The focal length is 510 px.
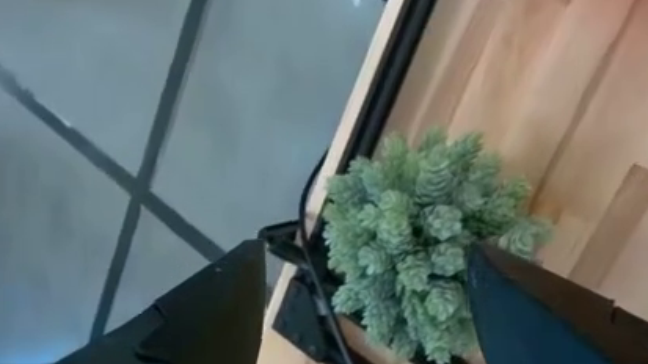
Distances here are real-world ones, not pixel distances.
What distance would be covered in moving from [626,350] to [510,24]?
0.372m

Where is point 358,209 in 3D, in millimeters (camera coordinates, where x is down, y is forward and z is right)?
(18, 346, 23)

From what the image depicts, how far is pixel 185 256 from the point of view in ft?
5.917

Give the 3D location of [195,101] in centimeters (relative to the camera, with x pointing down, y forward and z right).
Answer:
(-27.5, 171.9, -43.7)

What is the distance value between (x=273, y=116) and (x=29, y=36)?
139.0cm

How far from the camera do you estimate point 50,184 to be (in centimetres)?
222.3

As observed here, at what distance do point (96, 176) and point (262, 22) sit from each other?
100.0 centimetres

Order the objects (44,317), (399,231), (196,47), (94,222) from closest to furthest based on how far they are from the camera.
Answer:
(399,231), (196,47), (94,222), (44,317)

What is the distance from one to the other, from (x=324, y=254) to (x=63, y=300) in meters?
2.183

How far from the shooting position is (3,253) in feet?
8.166

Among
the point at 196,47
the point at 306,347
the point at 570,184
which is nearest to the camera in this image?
the point at 570,184

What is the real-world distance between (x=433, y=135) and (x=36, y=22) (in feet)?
7.688

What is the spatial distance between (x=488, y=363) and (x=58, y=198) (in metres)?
2.413

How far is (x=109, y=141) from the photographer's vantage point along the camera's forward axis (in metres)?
1.980

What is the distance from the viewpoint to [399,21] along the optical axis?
420 mm

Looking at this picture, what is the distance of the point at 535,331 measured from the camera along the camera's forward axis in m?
0.079

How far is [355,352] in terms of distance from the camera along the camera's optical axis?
0.480m

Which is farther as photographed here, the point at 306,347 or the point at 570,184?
the point at 306,347

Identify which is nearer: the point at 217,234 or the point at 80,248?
the point at 217,234

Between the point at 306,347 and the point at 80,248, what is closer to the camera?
the point at 306,347

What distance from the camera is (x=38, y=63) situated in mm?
2187

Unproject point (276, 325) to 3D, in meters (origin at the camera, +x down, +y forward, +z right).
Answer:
(0.142, 0.504, -0.047)

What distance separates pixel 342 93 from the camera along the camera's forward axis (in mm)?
1409
